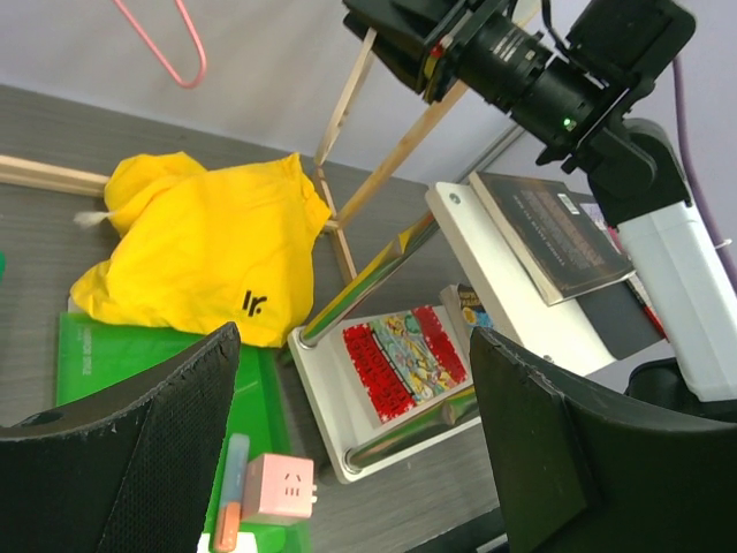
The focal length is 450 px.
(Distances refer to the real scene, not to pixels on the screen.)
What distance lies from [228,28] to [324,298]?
0.425m

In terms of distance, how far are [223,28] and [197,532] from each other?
2.323 ft

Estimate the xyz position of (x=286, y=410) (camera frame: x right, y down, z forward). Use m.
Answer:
(-0.108, 0.171, 0.585)

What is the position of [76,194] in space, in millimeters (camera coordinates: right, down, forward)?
(-378, -109, 577)

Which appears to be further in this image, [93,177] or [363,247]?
[363,247]

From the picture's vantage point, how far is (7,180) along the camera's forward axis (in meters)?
0.531

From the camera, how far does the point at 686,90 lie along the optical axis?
2.571 feet

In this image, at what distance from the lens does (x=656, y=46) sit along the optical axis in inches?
11.90

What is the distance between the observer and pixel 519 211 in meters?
0.437

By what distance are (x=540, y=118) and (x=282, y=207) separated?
1.327ft

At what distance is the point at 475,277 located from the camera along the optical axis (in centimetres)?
36.8

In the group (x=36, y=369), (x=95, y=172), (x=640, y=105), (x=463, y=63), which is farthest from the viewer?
(x=640, y=105)

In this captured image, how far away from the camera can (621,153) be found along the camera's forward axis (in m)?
0.327

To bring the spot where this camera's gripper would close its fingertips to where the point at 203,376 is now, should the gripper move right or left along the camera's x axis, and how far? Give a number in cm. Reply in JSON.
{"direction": "left", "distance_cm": 3.8}

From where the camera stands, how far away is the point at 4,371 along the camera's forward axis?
43.8 cm

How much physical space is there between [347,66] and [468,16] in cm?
47.7

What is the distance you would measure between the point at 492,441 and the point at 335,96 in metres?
0.794

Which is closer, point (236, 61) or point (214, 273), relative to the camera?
point (214, 273)

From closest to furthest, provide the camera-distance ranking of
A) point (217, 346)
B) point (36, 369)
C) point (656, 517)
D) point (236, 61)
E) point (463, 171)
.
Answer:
1. point (656, 517)
2. point (217, 346)
3. point (36, 369)
4. point (236, 61)
5. point (463, 171)

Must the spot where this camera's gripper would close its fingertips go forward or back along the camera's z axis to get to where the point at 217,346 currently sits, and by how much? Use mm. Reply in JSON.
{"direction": "back", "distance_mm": 25}

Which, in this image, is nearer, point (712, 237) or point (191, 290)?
point (712, 237)

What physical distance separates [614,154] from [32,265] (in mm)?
592

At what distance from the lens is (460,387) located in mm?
670

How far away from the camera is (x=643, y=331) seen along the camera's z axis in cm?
48.6

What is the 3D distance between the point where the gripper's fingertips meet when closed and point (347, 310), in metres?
0.371

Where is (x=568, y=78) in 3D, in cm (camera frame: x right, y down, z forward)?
(14.8, -14.9, 33.4)

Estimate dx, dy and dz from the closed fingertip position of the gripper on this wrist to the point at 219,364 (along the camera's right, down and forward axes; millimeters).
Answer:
(-38, 5, -26)
